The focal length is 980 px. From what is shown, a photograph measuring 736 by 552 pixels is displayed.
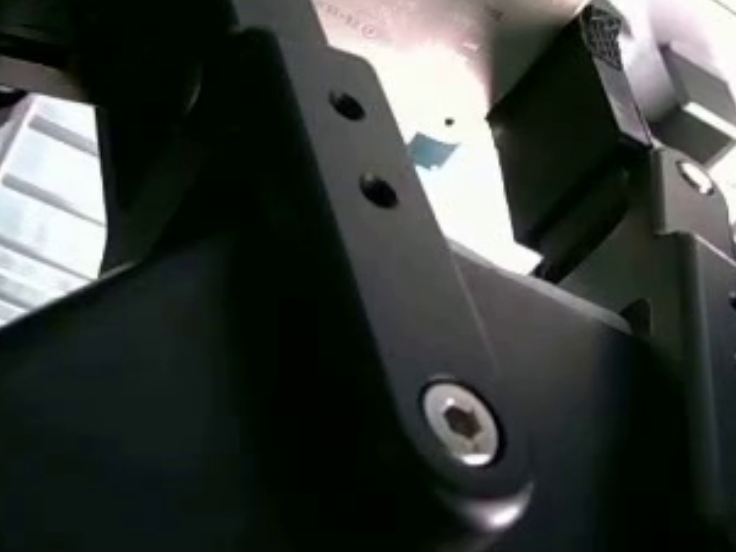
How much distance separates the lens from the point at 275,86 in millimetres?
87

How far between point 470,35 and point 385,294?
3.30 inches

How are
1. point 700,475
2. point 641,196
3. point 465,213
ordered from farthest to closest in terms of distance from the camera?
point 465,213 → point 641,196 → point 700,475

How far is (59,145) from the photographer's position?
43.1 cm

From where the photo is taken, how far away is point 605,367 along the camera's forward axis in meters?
0.10

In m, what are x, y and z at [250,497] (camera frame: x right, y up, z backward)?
(-0.008, -0.015, -0.067)

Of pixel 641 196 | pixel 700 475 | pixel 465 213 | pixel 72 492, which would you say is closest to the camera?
pixel 72 492

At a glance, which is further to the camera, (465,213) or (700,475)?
(465,213)

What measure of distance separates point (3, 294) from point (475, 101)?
410 millimetres

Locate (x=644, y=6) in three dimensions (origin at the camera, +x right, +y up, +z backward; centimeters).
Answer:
(10.9, 10.6, -37.4)

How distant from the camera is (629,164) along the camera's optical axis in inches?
5.32

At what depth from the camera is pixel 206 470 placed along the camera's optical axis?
6.7 centimetres

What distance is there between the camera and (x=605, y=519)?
0.08m

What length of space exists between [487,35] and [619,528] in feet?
0.28

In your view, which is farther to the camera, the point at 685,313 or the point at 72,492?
the point at 685,313

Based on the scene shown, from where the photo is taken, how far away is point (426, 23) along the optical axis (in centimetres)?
14.5

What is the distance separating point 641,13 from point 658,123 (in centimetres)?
5.7

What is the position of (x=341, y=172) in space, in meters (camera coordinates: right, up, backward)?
(-0.002, 0.009, -0.082)

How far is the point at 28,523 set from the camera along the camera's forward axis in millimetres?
58

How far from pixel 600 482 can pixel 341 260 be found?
0.100ft

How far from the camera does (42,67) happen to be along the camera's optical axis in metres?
0.11

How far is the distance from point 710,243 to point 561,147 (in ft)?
0.10

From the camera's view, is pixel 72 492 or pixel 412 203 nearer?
pixel 72 492
